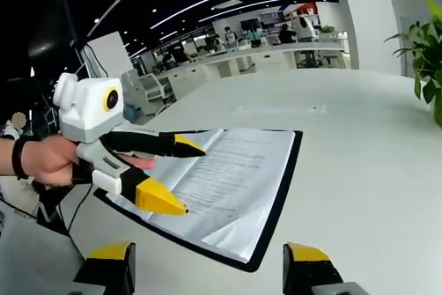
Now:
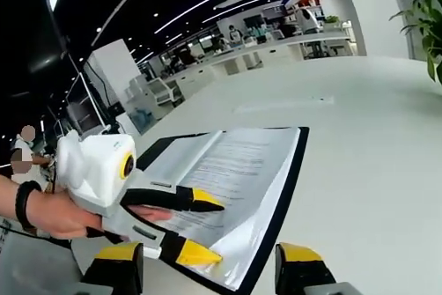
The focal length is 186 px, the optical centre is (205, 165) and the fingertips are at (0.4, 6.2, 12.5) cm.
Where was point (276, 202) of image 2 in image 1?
[276, 193]
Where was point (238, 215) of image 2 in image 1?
[242, 200]
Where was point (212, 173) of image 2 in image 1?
[216, 165]
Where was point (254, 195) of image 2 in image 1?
[256, 185]
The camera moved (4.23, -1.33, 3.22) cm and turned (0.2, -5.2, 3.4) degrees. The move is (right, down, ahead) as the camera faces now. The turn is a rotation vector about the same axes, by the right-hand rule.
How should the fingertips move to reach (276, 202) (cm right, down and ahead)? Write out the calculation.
Match in image 1: (276, 193)
Lens distortion: small
Without the rotation = (276, 193) rotated by (-0.2, 5.2, -3.4) degrees = (298, 190)
Disparity in x = 298 − 276 = 22 px
Pixels from centre = 298 − 205 = 93 px
Depth = (focal length × move right − pixels from centre × move ahead) / disparity = (186 × 4.23 − 93 × 3.22) / 22 = (786.78 − 299.46) / 22 = 487.32 / 22 = 22.2 cm
Right of the camera ≈ 9.1 cm
Down from the camera ≈ 4.6 cm
Offset = (right, down, depth) − fingertips = (9.1, 4.6, 22.2) − (0.4, 6.2, 12.5) = (8.7, -1.6, 9.7) cm
Between the fingers? no
